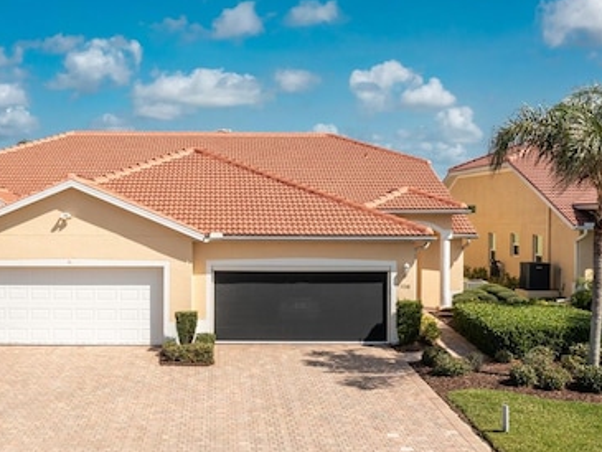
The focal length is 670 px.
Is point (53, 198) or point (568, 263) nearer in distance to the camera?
point (53, 198)

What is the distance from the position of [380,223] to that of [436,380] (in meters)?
5.24

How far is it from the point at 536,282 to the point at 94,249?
18.4m

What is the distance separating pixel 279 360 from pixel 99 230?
5.88 m

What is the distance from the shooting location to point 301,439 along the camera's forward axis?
449 inches

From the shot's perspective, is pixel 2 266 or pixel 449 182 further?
pixel 449 182

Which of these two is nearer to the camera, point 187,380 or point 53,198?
point 187,380

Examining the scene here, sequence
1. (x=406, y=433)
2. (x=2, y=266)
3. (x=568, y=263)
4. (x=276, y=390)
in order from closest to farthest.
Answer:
(x=406, y=433) → (x=276, y=390) → (x=2, y=266) → (x=568, y=263)

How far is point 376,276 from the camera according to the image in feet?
62.5

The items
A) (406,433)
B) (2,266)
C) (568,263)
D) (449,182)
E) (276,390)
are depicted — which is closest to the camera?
(406,433)

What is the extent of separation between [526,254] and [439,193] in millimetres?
6943

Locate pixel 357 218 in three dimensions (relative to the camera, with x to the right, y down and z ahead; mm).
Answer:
(1555, -208, 19279)

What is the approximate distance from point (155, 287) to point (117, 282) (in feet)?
3.46

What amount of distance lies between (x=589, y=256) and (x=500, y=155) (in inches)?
500

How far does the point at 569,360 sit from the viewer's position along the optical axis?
1548 cm

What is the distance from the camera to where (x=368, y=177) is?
27081 mm

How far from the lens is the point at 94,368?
50.7ft

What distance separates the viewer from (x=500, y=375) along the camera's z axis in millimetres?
15645

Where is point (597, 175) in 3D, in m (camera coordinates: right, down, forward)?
(6.04, -1.03, 14.52)

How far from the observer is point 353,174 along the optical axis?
27.4 m

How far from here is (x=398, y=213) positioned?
78.0 feet

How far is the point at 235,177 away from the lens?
21.6 m

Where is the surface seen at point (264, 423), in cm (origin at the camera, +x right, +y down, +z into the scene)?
(-67, 358, 1218)
